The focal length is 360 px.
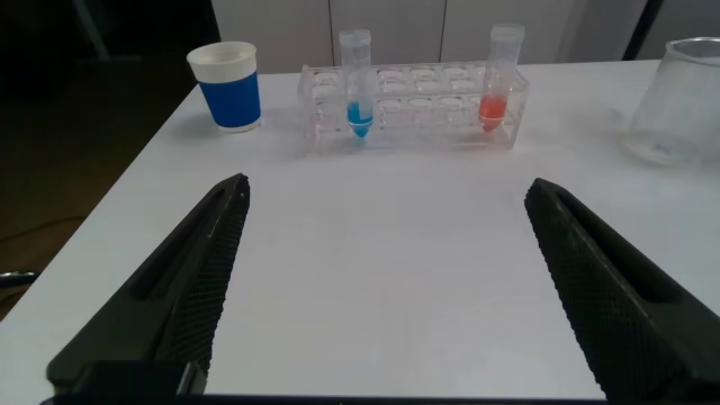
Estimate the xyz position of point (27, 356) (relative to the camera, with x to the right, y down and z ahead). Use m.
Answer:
(-0.225, 0.107, 0.249)

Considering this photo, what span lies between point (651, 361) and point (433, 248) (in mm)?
241

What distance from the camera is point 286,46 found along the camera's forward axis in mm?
1224

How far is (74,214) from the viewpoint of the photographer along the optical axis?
152.0 cm

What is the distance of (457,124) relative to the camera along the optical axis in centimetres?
40.4

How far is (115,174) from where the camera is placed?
5.670 feet

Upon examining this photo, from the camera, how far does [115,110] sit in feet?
7.287

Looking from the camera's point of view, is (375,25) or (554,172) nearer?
(554,172)

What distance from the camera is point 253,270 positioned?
297 mm

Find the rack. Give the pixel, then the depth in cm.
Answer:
(411, 113), 39.6 cm

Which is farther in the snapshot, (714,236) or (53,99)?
(53,99)

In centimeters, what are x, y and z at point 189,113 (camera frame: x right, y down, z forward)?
(-23.2, -12.5, 51.3)

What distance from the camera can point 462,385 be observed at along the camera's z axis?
222mm

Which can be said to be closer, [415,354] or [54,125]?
[415,354]

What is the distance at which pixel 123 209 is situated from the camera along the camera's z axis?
0.362 metres

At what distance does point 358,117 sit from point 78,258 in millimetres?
295

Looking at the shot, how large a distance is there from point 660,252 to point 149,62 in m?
3.244

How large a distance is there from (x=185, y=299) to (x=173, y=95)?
2619mm
